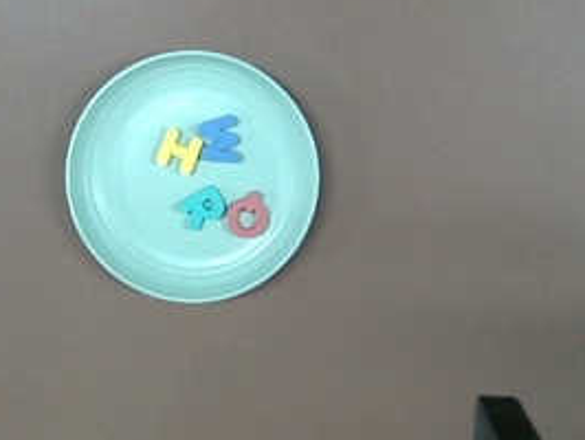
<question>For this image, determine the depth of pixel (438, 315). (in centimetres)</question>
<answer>That's 72.0 cm.</answer>
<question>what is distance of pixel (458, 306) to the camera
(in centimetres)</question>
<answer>Roughly 71.9 cm from the viewpoint.</answer>
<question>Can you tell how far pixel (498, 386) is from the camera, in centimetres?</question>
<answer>73.2 cm from the camera.</answer>
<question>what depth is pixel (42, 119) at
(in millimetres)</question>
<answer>It's about 679 mm away.</answer>
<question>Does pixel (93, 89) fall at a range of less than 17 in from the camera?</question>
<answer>no</answer>
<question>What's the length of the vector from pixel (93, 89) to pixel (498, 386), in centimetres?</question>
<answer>Around 41.3 cm, point to point.</answer>
